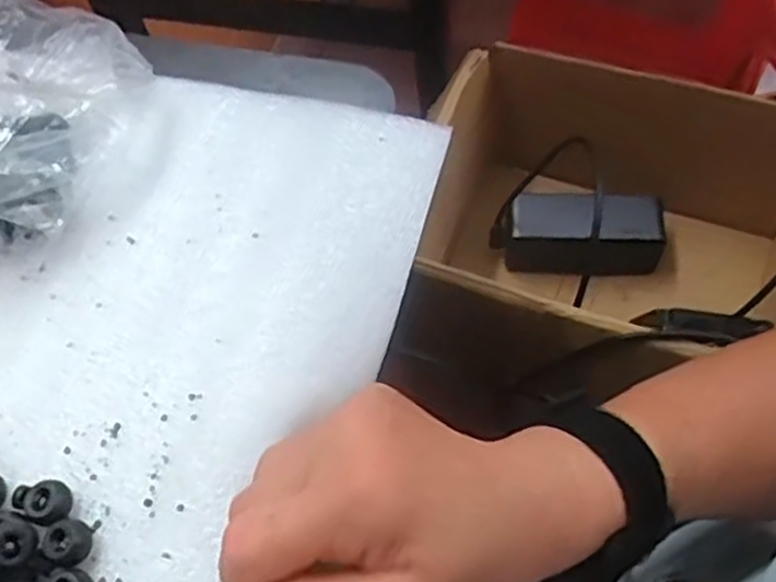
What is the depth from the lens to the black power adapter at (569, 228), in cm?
68.0
